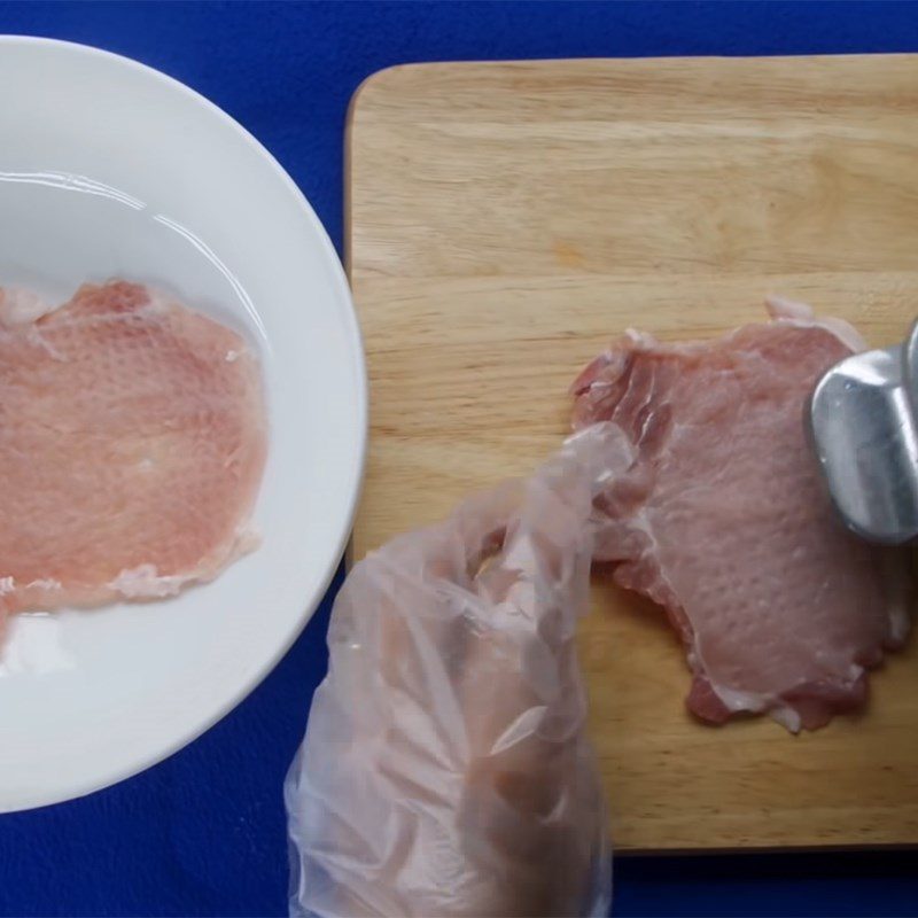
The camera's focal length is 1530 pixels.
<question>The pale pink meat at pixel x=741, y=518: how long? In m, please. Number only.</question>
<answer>0.145</answer>
